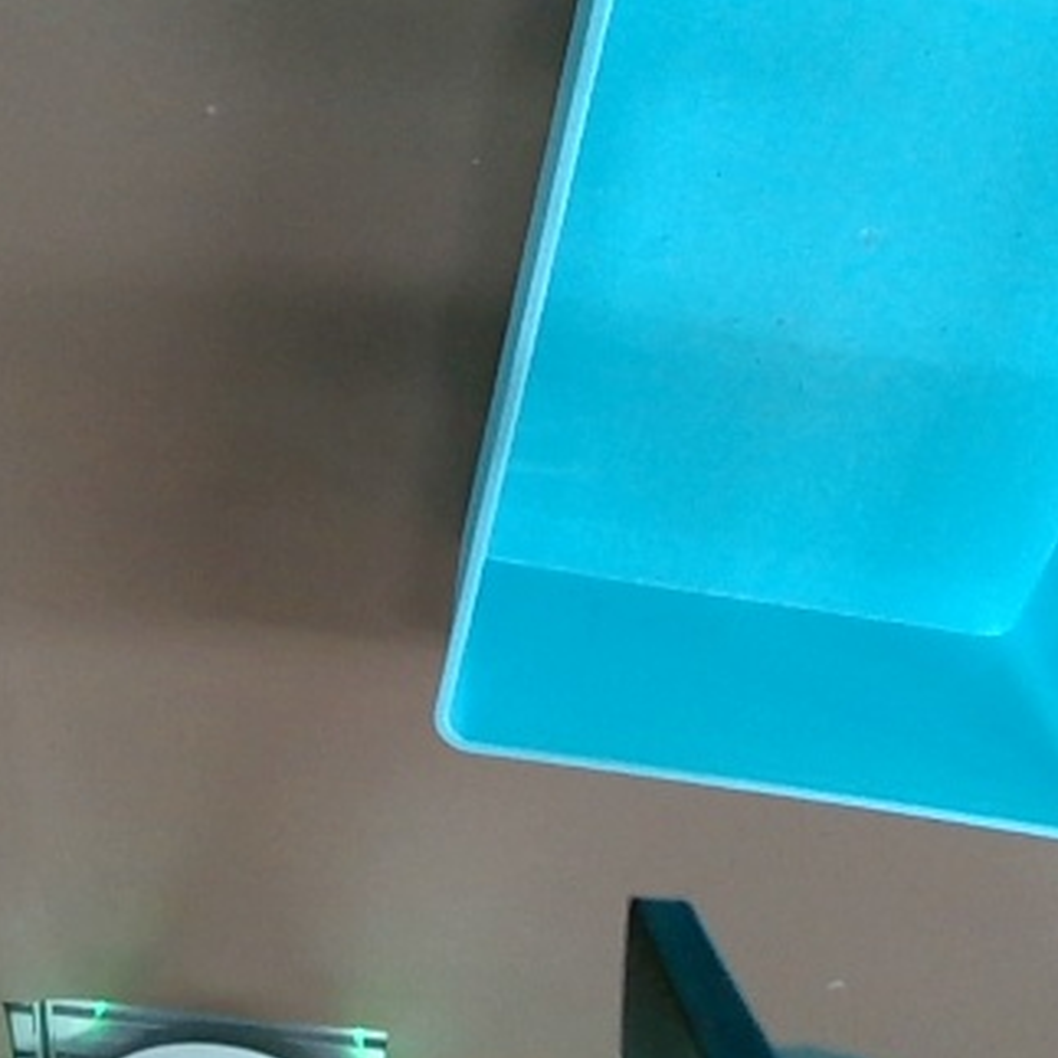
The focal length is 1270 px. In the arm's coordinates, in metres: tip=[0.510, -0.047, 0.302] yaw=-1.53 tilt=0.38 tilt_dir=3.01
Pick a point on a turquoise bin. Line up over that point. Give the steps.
Turquoise bin: pixel (941, 430)
Going straight down, the gripper lands at: (366, 226)
Error right in the image ~ 0.206 m
Error up in the image ~ -0.072 m
Image right, in the arm's axes = (cos(yaw), sin(yaw)) = (cos(-1.53), sin(-1.53)) = (0.041, -0.999)
Image up, in the arm's axes = (-sin(yaw), cos(yaw)) = (0.999, 0.041)
Move = error right * image right + error up * image up = 0.206 * (0.041, -0.999) + (-0.072) * (0.999, 0.041) = (-0.063, -0.209) m
Goal = tip + move = (0.510, -0.047) + (-0.063, -0.209) = (0.447, -0.256) m
Length of the move = sqrt((-0.063)**2 + (-0.209)**2) = 0.218 m
Lined up to begin with (within 0.02 m)? 0.218 >= 0.02, so no
